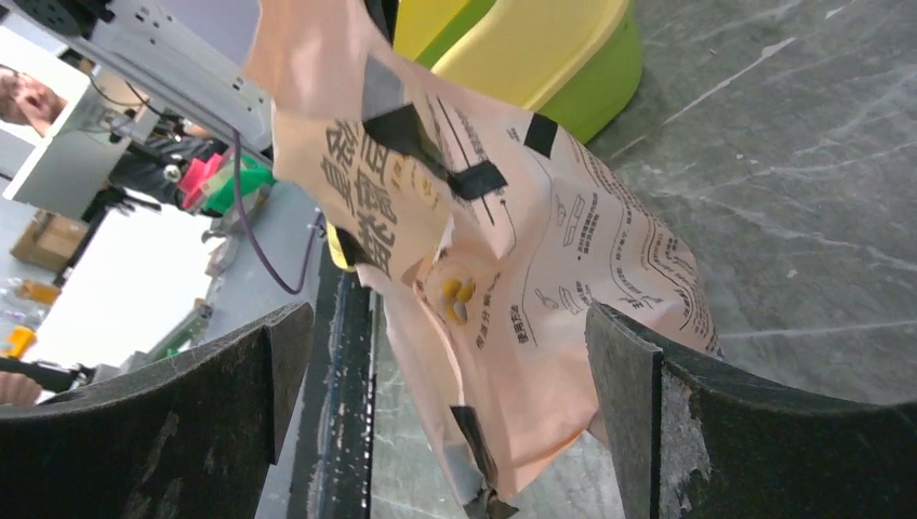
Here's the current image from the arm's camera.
Prompt: left or right to line up w/ the pink-beige printed plastic bag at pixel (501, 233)?
Response: Right

Prompt: depth of the pink-beige printed plastic bag
Give it in cm. A rough figure will do.
Response: 19 centimeters

